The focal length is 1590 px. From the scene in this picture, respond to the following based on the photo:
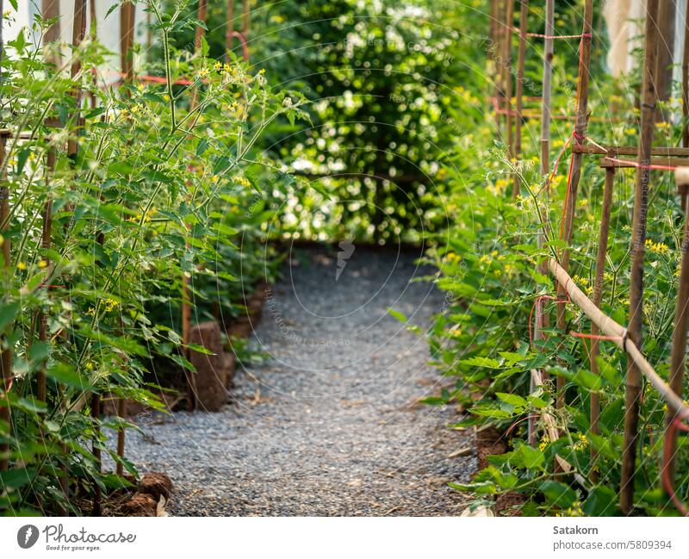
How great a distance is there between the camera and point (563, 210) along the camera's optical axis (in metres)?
5.62

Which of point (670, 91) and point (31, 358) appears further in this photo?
point (670, 91)

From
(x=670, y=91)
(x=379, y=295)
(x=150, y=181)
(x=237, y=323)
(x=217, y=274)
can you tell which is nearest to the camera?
(x=150, y=181)

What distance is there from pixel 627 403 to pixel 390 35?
10711 millimetres

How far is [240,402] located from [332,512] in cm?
250

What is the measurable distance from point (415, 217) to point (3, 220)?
10.5 meters

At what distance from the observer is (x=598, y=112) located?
9469 millimetres

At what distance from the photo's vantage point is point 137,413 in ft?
23.2

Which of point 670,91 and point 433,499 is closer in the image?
point 433,499

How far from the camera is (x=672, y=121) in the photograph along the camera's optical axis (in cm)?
781

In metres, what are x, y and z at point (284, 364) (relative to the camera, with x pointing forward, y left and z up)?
(8.65, 0.33, -0.47)

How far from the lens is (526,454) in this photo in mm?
4016

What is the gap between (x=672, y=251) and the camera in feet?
14.6

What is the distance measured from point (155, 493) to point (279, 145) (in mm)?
8062

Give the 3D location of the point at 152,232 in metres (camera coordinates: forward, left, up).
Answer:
(5.75, 0.70, 0.17)

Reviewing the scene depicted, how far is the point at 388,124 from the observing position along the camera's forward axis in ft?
41.2

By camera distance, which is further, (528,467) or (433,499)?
(433,499)

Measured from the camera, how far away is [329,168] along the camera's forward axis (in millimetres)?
13766

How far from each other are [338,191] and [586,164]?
25.7 ft

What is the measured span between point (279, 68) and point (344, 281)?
1825 mm

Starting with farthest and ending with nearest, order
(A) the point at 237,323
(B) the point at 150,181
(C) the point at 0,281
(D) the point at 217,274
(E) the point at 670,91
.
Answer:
1. (A) the point at 237,323
2. (E) the point at 670,91
3. (D) the point at 217,274
4. (B) the point at 150,181
5. (C) the point at 0,281

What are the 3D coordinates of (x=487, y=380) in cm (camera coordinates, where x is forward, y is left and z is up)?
(681, -61, -43)

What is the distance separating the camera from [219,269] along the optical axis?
898 centimetres
